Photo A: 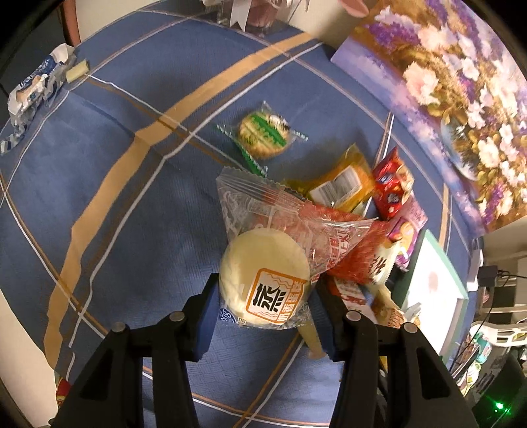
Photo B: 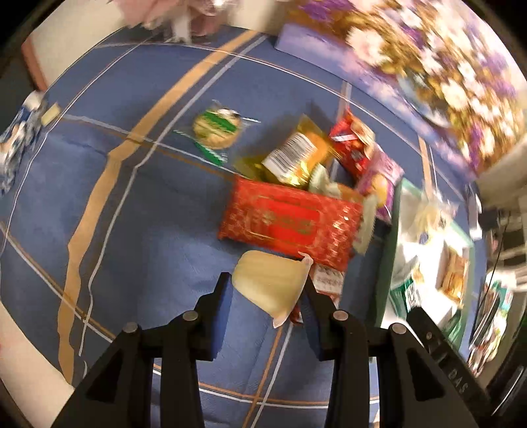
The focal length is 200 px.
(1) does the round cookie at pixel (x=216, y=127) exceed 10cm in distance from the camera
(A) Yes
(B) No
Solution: A
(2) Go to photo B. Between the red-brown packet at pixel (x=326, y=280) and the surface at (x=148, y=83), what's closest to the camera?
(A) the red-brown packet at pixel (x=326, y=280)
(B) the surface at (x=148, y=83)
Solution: A
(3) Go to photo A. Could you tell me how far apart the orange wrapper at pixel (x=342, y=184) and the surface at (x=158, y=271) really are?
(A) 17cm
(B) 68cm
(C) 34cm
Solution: A
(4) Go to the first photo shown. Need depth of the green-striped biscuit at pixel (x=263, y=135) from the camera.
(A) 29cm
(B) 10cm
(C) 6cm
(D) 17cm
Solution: D
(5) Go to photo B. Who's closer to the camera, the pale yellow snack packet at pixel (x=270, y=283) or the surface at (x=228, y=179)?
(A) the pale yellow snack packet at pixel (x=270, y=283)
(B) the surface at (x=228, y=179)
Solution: A
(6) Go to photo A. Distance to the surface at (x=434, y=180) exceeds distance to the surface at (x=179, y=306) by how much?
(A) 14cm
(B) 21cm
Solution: A
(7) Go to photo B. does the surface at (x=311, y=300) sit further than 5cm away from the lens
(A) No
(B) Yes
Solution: B
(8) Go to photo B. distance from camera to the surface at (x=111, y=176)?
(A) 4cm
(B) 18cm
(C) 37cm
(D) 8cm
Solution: B
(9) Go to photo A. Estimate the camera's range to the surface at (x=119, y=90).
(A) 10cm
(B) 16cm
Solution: B
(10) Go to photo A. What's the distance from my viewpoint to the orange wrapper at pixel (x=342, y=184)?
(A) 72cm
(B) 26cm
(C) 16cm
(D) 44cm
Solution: C
